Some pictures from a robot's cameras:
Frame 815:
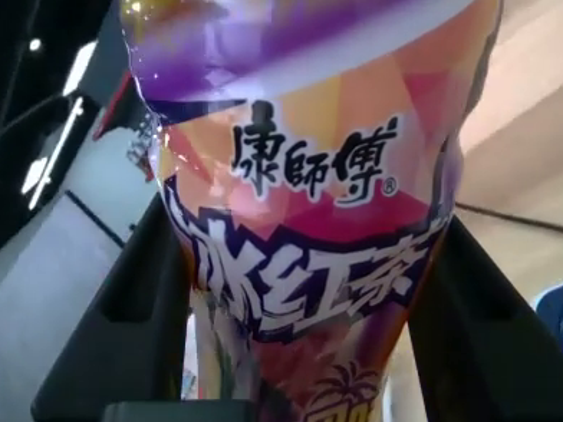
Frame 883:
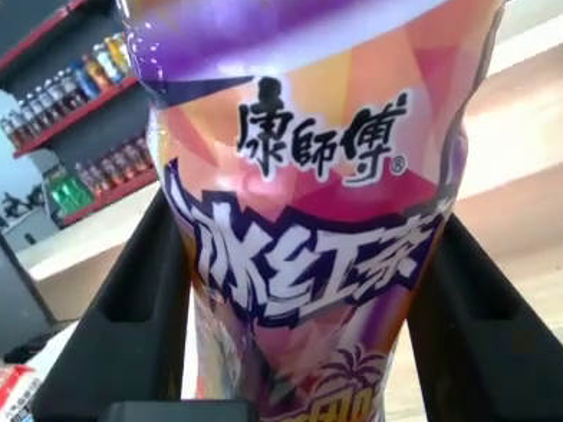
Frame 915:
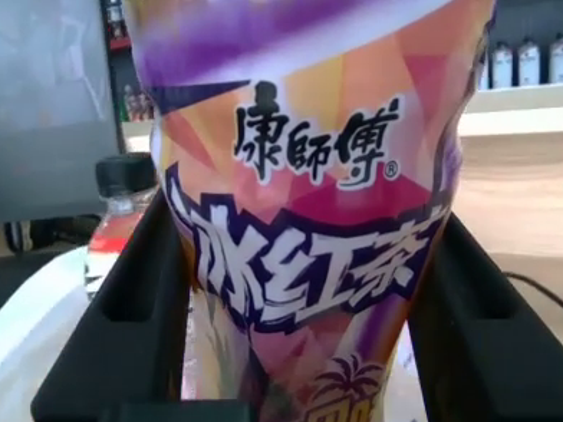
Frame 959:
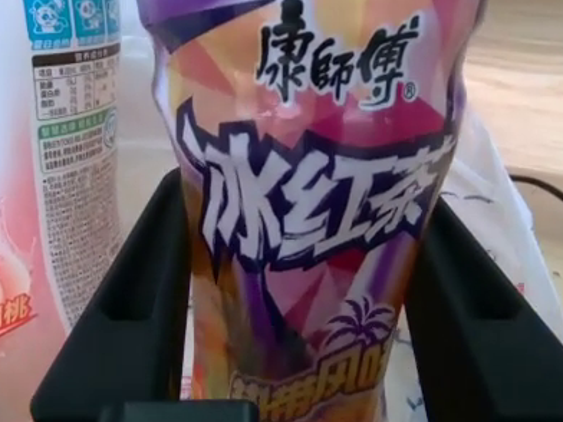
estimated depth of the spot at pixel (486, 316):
9 cm
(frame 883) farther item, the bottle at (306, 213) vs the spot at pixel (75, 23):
The spot at pixel (75, 23)
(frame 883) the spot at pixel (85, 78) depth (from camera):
208 cm
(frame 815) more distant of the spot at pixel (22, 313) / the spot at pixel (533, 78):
The spot at pixel (22, 313)
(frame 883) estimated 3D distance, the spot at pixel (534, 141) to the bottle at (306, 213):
52 cm
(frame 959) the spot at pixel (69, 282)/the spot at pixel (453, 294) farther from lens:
The spot at pixel (69, 282)
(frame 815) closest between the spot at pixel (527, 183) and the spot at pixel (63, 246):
The spot at pixel (527, 183)
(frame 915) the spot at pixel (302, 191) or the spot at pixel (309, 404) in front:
The spot at pixel (302, 191)
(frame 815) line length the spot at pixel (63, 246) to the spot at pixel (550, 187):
66 cm
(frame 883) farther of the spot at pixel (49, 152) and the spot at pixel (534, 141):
The spot at pixel (49, 152)
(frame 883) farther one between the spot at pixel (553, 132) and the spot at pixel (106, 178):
The spot at pixel (106, 178)
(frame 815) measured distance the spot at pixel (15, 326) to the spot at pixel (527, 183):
85 cm
